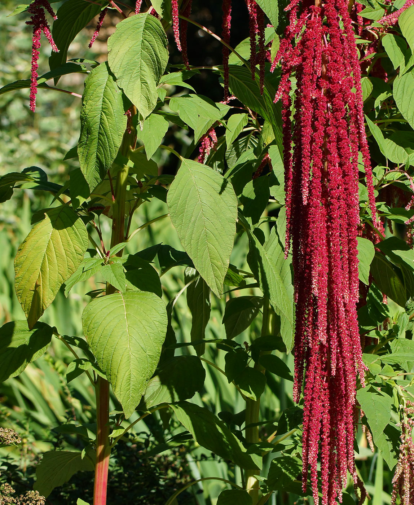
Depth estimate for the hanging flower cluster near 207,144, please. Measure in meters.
0.969 meters
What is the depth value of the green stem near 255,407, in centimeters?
106.1 centimeters
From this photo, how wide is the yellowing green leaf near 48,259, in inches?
2.6 inches
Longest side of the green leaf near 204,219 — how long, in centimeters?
14.8 centimeters
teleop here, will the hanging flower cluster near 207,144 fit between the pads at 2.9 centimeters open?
Yes
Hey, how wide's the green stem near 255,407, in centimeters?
1.7 centimeters
